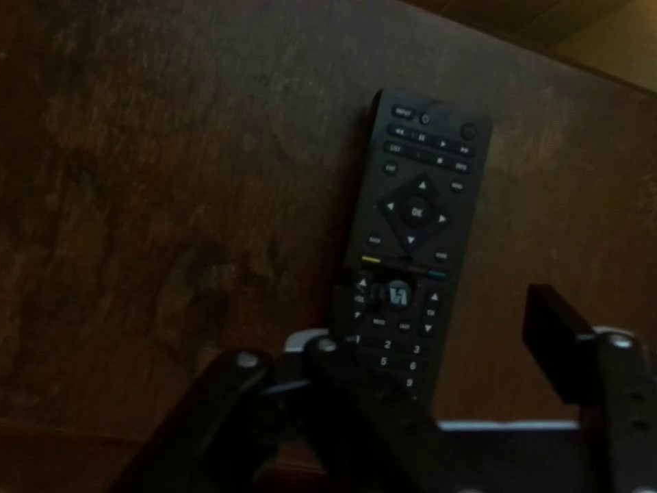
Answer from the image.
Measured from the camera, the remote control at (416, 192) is 0.218 metres away.
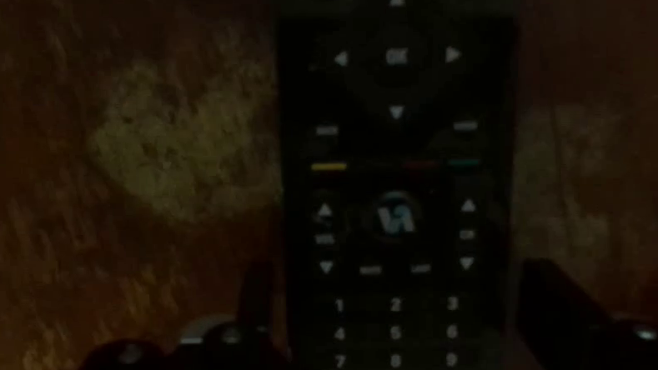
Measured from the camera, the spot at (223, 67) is 0.165 metres away.
